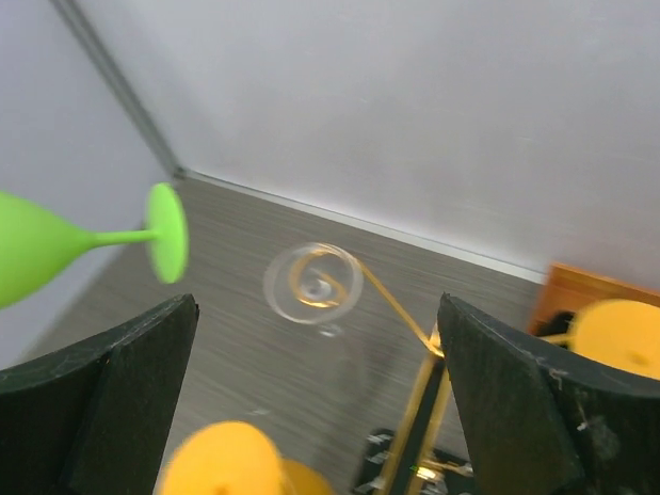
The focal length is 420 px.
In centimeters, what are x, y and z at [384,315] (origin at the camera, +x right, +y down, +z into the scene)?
(7.8, 9.7, 60.3)

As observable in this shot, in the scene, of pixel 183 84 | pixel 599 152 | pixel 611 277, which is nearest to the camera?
pixel 599 152

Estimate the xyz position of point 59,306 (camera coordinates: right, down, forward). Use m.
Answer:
(-0.513, 0.112, 0.774)

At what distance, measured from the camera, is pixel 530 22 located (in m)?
0.365

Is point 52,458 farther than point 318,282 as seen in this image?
No

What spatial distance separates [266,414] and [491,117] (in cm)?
45.5

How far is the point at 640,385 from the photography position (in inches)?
2.72

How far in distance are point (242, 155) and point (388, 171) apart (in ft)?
0.968

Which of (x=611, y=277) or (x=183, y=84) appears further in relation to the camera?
(x=183, y=84)

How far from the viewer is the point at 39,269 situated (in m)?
0.240

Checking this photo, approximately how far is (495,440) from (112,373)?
9.2cm

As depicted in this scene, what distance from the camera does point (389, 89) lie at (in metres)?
0.490

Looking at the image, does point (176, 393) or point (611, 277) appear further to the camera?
point (611, 277)

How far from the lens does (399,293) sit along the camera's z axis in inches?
24.37

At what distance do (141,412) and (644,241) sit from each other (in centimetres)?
55.2

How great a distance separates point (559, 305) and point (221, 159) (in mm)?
625

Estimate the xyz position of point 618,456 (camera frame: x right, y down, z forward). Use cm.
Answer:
(4.2, 3.1, 6.1)

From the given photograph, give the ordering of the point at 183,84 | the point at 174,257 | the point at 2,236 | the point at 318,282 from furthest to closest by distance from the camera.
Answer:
the point at 183,84 → the point at 318,282 → the point at 174,257 → the point at 2,236

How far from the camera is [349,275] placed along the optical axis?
0.310m

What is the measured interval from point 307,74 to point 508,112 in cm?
24.7

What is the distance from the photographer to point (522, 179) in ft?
1.630

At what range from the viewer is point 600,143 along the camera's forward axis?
0.415 m

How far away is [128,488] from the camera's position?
9.7cm
